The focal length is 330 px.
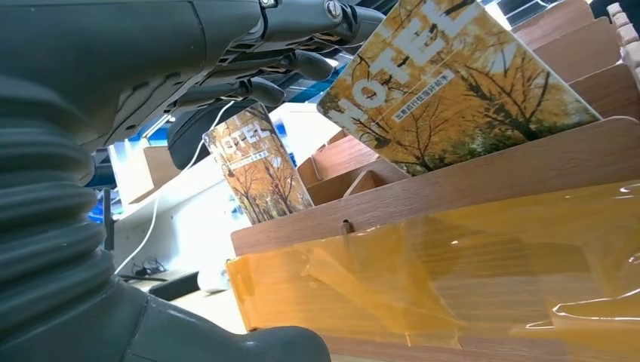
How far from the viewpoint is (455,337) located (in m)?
0.11
